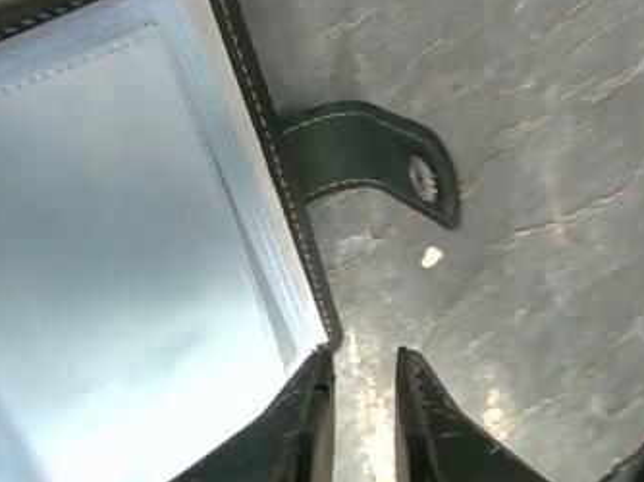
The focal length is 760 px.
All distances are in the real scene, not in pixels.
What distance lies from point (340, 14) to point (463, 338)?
110 millimetres

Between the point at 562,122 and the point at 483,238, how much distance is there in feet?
0.14

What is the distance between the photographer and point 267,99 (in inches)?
6.43

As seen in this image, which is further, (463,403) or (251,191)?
(463,403)

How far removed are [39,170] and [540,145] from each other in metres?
0.15

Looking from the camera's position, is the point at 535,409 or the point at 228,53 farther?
the point at 535,409

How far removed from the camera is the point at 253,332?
17.3cm

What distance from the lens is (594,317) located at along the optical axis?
0.28 meters

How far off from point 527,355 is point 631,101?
9.2cm

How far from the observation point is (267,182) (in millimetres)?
167

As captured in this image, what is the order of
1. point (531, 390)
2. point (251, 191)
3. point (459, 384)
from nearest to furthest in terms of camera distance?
point (251, 191) → point (459, 384) → point (531, 390)

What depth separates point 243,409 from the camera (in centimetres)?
17.7

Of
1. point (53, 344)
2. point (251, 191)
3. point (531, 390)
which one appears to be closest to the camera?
point (53, 344)

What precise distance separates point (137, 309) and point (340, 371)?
0.232 ft

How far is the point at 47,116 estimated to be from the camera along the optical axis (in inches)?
5.30

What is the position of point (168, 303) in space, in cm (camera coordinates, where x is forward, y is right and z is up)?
(15.6, -3.1, -1.3)

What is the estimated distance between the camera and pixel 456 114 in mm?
201

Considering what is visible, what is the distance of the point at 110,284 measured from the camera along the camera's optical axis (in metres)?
0.15

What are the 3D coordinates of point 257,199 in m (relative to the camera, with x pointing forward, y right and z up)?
(0.166, -0.014, 0.009)

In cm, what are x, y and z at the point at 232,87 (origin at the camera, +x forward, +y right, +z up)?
(15.7, -1.8, 3.1)

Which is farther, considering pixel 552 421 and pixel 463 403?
pixel 552 421

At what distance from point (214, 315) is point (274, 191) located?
3.0 cm

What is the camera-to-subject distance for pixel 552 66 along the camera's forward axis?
21.8 centimetres
